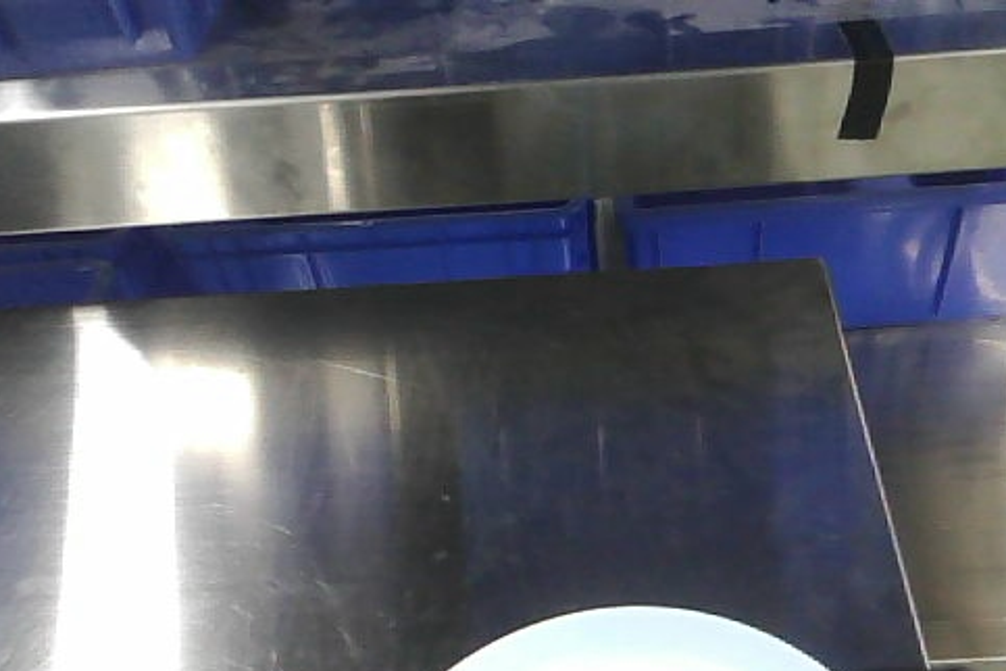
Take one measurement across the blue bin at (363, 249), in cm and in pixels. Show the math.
Real span ≈ 39.9 cm
Edges: (178, 262), (589, 235)
Apparent span = √((589 − 178)² + (262 − 235)²) = 412 px
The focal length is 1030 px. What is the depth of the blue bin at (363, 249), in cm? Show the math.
Distance = focal length × real span ÷ apparent span = 1030 × 39.9 ÷ 412 = 99.8 cm
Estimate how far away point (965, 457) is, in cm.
100.0
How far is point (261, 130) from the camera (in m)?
0.461
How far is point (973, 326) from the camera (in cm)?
113.8
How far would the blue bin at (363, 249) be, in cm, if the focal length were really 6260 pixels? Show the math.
Distance = focal length × real span ÷ apparent span = 6260 × 39.9 ÷ 412 = 606.2 cm
